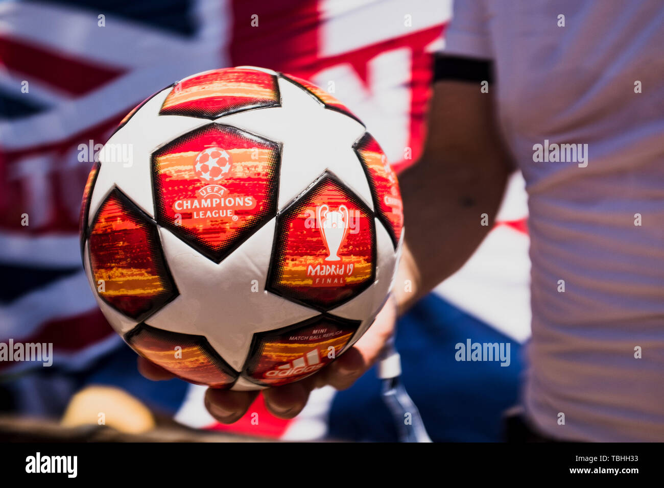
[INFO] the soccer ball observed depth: 30.6 centimetres
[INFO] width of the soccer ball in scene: 14.2 centimetres
